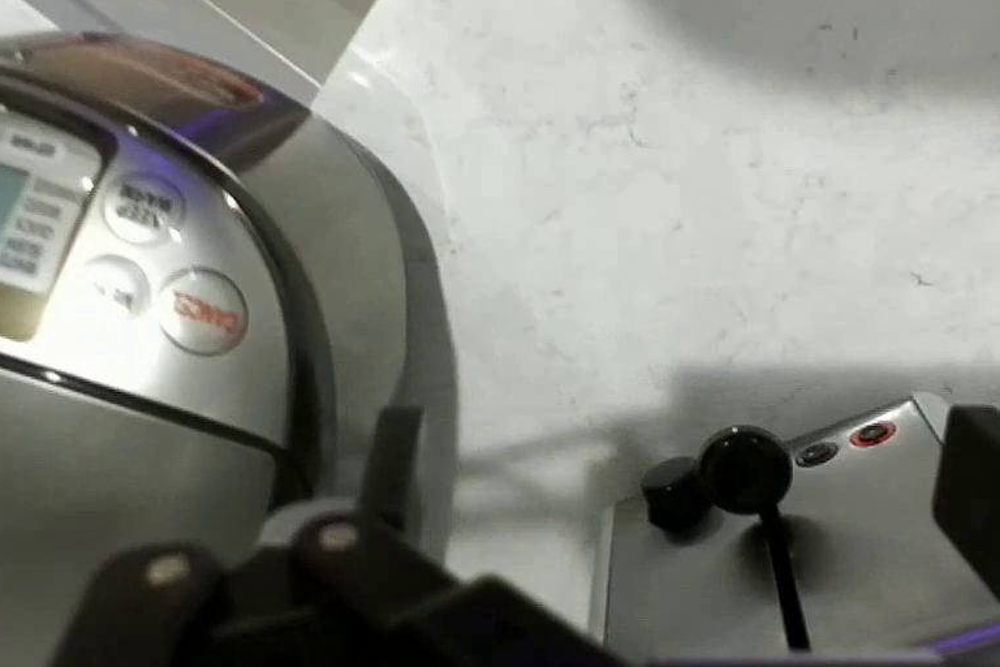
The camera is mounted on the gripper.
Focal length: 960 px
Which is physically smaller: the round black knob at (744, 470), or the round button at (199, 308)?
The round button.
Pretend the robot grabs the round black knob and brings it to the round button. Does the gripper carry it left or right in the frame?
Left.
Down or up: in the picture, where is the round black knob compared with the round button?
Down.
